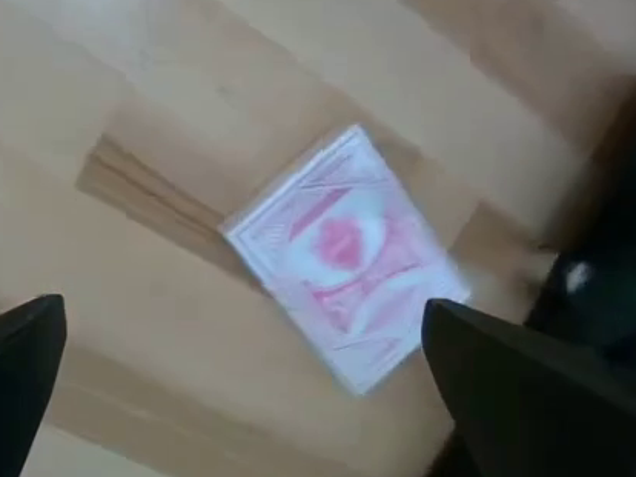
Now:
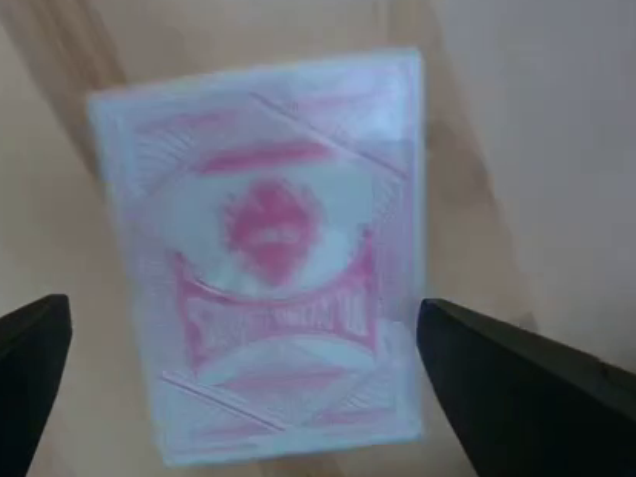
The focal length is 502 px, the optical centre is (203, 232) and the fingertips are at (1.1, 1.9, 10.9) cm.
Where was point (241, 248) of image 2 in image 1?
[331, 260]
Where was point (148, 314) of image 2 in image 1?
[307, 325]
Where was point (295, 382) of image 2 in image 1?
[395, 308]
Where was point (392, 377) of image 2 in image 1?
[440, 273]
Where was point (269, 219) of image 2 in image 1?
[336, 238]
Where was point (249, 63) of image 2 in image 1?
[279, 170]
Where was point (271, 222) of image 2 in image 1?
[338, 239]
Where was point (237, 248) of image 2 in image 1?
[329, 261]
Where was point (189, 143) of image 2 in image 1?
[282, 227]
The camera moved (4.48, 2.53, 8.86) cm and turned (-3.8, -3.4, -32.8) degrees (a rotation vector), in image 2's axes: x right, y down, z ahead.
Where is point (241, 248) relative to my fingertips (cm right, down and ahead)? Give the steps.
In image 1: (331, 260)
Lens distortion: small
Without the rotation = (331, 260) rotated by (3.8, 3.4, 32.8) degrees = (334, 302)
Disparity in x = 334 - 241 = 93 px
Pixels from centre = 334 - 203 = 131 px
Depth = (focal length × move right - pixels from centre × move ahead) / disparity = (502 × 4.48 - 131 × 8.86) / 93 = (2248.96 - 1160.66) / 93 = 1088.3 / 93 = 11.7 cm
Right of the camera = (x - centre x) × depth / focal length = (241 - 203) × 11.7 / 502 = 0.9 cm
Down from the camera = (y - centre y) × depth / focal length = (248 - 232) × 11.7 / 502 = 0.4 cm
Offset = (right, down, depth) - fingertips = (0.9, 0.4, 11.7) - (1.1, 1.9, 10.9) = (-0.2, -1.5, 0.8) cm
Is that point where the fingertips would close? maybe
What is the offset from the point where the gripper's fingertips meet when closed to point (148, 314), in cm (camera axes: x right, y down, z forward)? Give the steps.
In image 1: (307, 325)
Lens distortion: small
Without the rotation = (307, 325) rotated by (3.8, 3.4, 32.8) degrees = (277, 343)
Disparity in x = 277 - 148 = 129 px
Pixels from centre = 277 - 203 = 74 px
Depth = (focal length × move right - pixels from centre × move ahead) / disparity = (502 × 4.48 - 74 × 8.86) / 129 = (2248.96 - 655.64) / 129 = 1593.32 / 129 = 12.4 cm
Right of the camera = (x - centre x) × depth / focal length = (148 - 203) × 12.4 / 502 = -1.4 cm
Down from the camera = (y - centre y) × depth / focal length = (314 - 232) × 12.4 / 502 = 2.0 cm
Offset = (right, down, depth) - fingertips = (-1.4, 2.0, 12.4) - (1.1, 1.9, 10.9) = (-2.5, 0.1, 1.5) cm
Is that point where the fingertips would close? maybe
